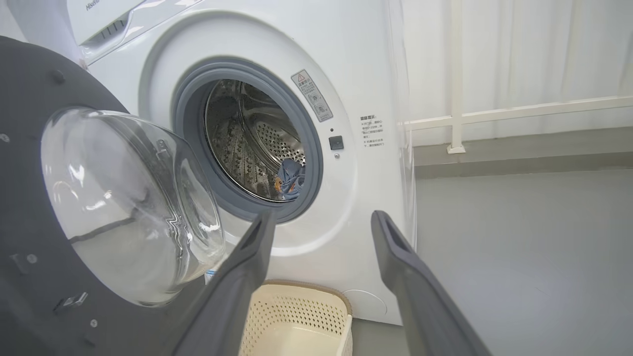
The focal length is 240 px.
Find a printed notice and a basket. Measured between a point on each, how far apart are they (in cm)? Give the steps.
Printed notice: pixel (302, 79), depth ~ 35.7 cm
Basket: pixel (299, 313), depth ~ 57.9 cm
Offset across the image ~ 47.3 cm
Depth offset = 57.9 - 35.7 = 22.2 cm
Total distance = sqrt(offset across the image**2 + depth offset**2) = sqrt(47.3**2 + 22.2**2) = 52.3 cm
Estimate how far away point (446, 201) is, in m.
0.888
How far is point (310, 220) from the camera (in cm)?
48.6
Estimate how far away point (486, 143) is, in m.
1.061
